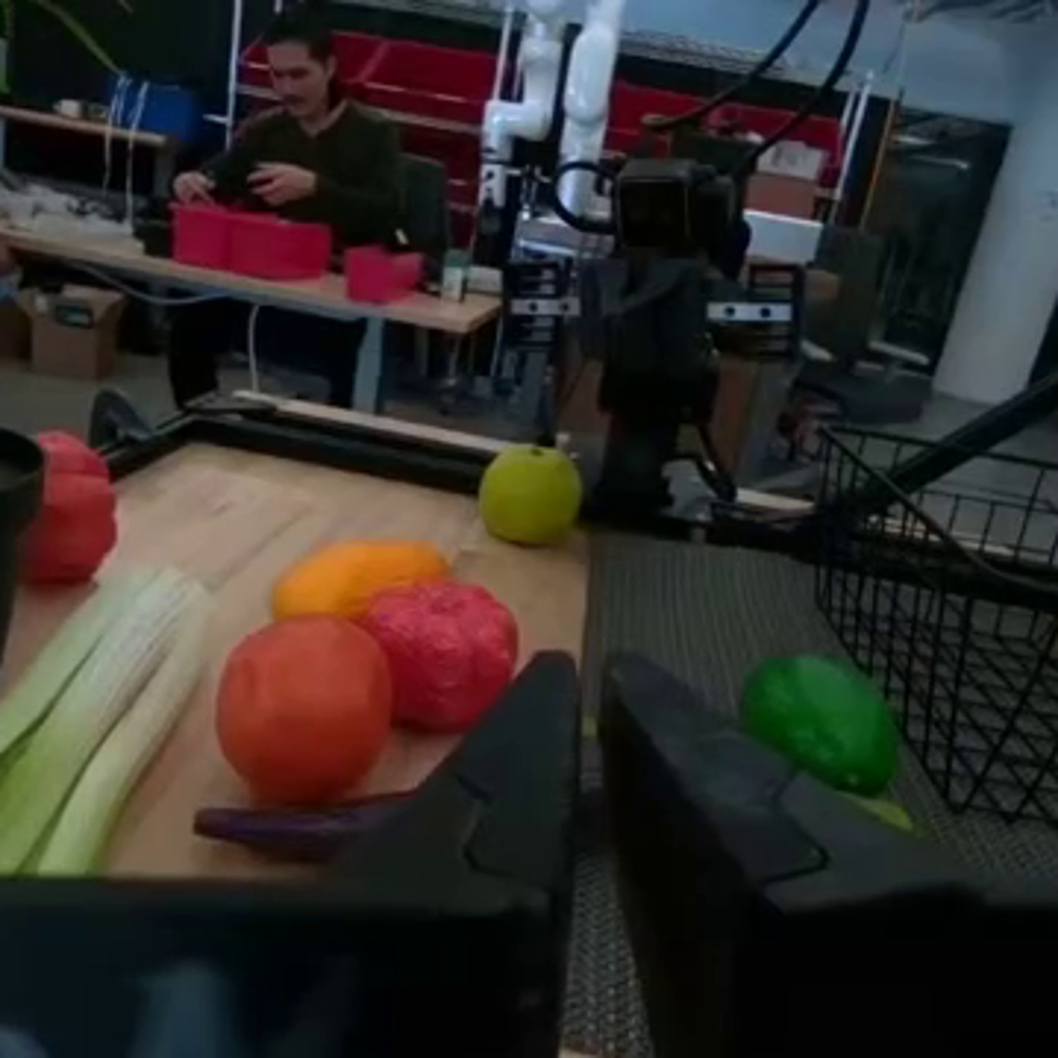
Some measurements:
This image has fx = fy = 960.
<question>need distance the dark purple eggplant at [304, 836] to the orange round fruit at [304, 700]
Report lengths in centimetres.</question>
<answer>4.8 cm.</answer>
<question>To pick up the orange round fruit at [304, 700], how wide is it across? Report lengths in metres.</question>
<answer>0.064 m.</answer>
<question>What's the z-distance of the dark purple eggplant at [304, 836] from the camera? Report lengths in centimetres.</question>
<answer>34.3 cm.</answer>
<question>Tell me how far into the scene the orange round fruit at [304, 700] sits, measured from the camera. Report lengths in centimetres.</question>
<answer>35.1 cm.</answer>
